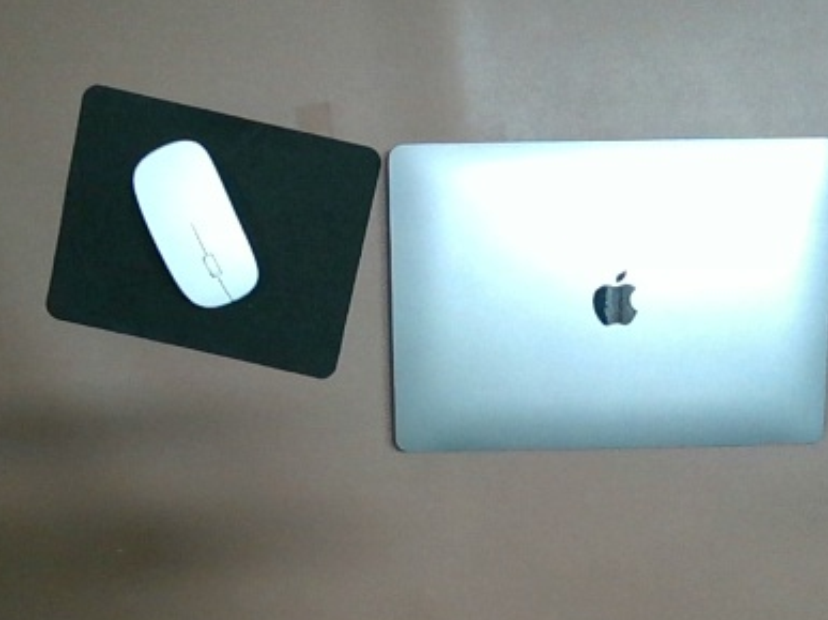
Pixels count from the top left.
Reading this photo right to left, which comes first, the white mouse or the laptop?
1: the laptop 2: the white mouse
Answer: 1
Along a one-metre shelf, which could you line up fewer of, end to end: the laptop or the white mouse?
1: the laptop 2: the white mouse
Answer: 1
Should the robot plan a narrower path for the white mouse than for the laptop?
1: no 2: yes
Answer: 2
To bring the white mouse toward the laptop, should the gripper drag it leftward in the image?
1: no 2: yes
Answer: 1
